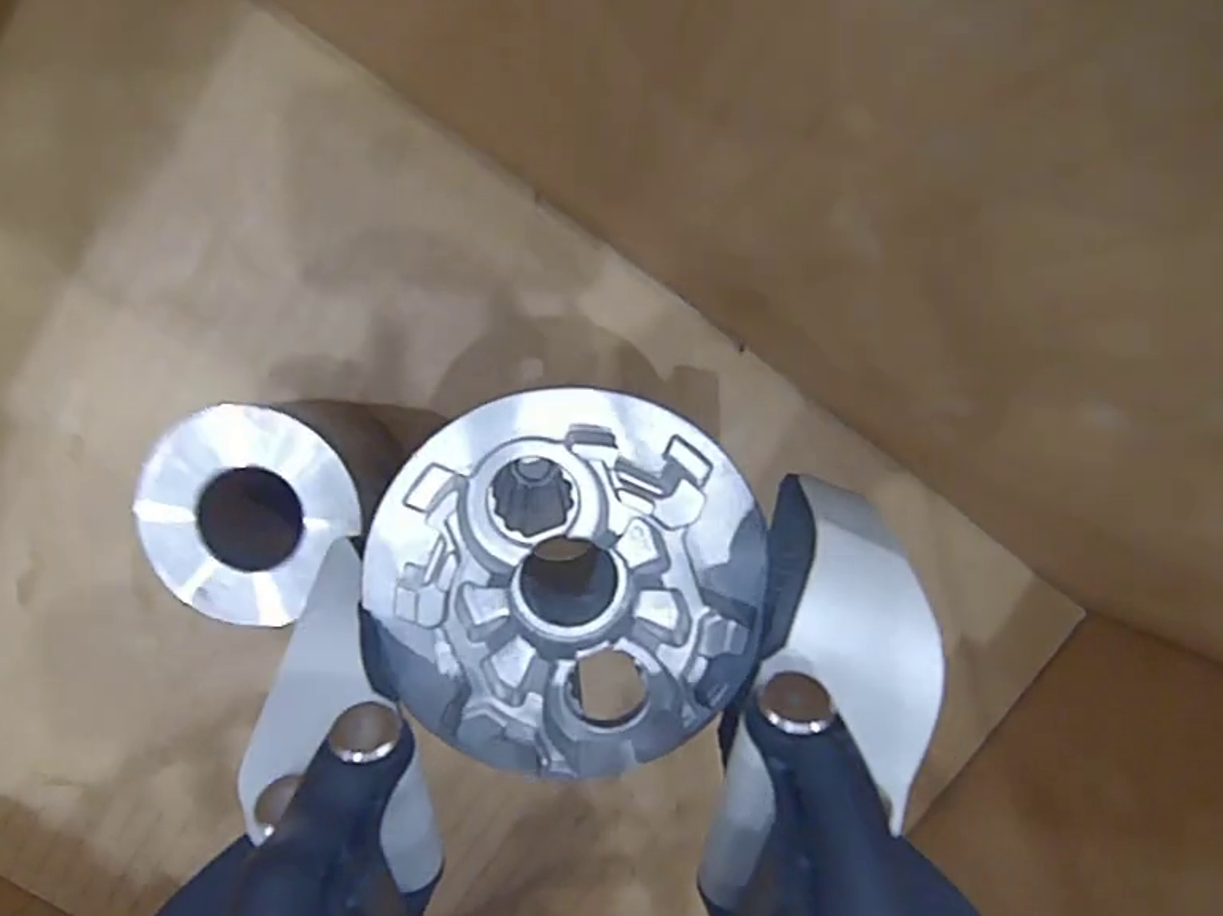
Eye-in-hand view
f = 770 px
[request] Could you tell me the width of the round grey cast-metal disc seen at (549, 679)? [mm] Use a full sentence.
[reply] The round grey cast-metal disc seen at (549, 679) measures 55 millimetres across.
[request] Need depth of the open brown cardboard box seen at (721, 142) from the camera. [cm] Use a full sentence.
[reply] The camera is separated from the open brown cardboard box seen at (721, 142) by 8.7 centimetres.
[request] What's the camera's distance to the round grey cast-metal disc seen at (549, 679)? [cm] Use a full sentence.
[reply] The distance from the camera to the round grey cast-metal disc seen at (549, 679) is 10.5 centimetres.
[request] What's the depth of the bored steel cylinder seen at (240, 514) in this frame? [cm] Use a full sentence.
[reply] Looking through the camera, the bored steel cylinder seen at (240, 514) is about 13.6 centimetres away.
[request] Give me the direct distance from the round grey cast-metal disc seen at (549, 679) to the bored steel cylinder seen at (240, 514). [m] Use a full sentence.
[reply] The distance from the round grey cast-metal disc seen at (549, 679) to the bored steel cylinder seen at (240, 514) is 0.068 metres.
